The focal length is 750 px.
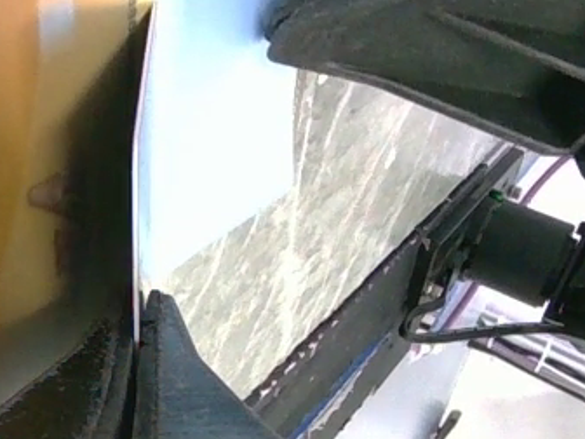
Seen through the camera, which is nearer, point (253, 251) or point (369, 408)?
point (253, 251)

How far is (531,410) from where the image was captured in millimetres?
1117

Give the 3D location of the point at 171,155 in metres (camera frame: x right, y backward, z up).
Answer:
(-0.028, -0.172, 0.015)

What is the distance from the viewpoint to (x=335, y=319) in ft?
1.228

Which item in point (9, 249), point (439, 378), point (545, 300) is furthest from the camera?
point (439, 378)

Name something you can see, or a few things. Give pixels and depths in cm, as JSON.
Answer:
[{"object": "orange card", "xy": [16, 161], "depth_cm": 11.5}]

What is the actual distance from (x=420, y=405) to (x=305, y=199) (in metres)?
0.574

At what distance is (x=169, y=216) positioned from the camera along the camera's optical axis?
0.184 m

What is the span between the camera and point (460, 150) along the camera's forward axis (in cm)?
46.6

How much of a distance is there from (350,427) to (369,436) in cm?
10.3

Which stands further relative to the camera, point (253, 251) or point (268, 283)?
point (268, 283)

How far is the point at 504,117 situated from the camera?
0.640 feet

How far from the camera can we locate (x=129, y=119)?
0.453 feet

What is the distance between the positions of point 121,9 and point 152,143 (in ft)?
0.134

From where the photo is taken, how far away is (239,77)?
0.602 ft

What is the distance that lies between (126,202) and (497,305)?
0.475 meters

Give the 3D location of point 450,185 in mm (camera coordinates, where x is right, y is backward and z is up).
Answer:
(94, -481, 21)

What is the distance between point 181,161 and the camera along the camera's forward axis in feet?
0.581
